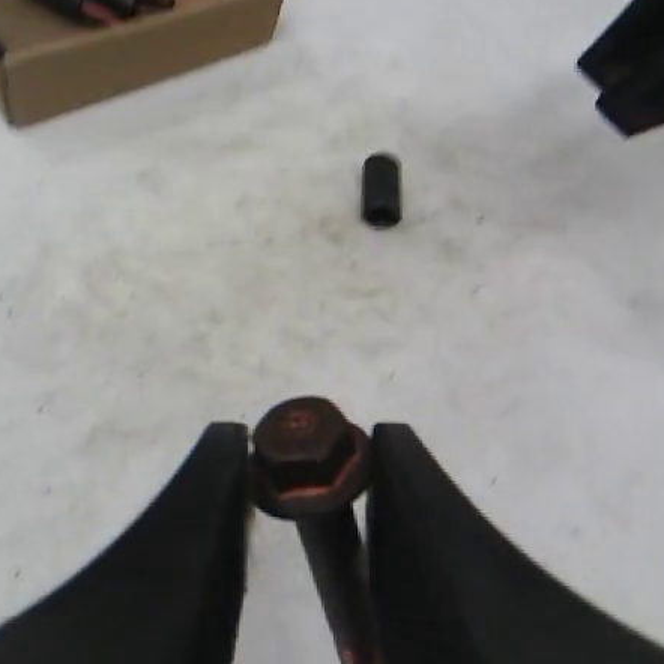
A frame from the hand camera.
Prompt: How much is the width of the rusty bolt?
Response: Around 1.7 centimetres, I'd say.

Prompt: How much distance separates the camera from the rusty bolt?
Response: Around 10.6 centimetres.

